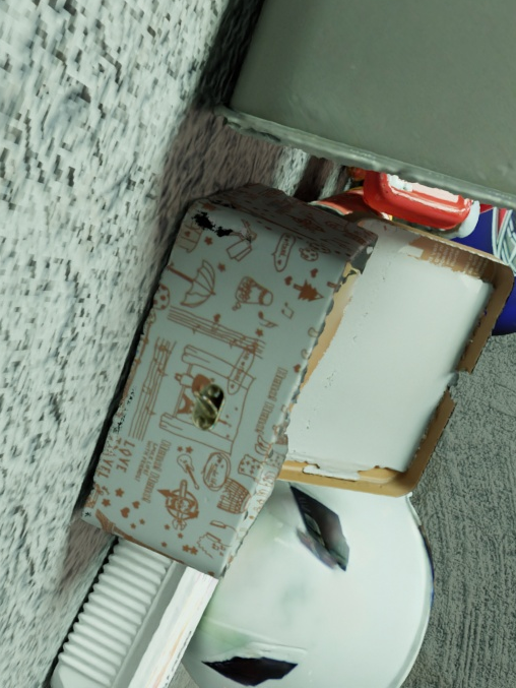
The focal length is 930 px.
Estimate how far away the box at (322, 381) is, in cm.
53.2
